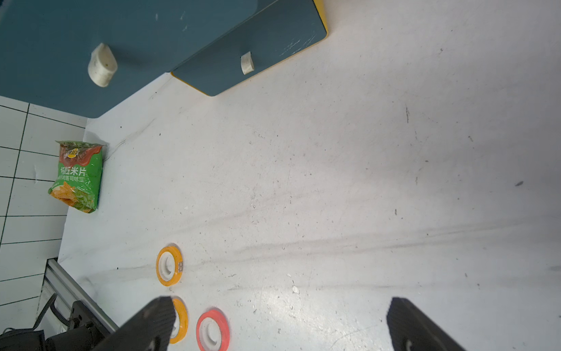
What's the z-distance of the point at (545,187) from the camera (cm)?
That's 16.4 centimeters.

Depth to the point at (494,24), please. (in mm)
Roughly 192 millimeters from the viewpoint.

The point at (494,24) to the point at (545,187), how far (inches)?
Around 5.1 inches, point to point.

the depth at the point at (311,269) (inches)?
That's 9.5 inches.

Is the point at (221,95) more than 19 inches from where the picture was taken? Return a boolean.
false

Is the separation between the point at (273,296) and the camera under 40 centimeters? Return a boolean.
true

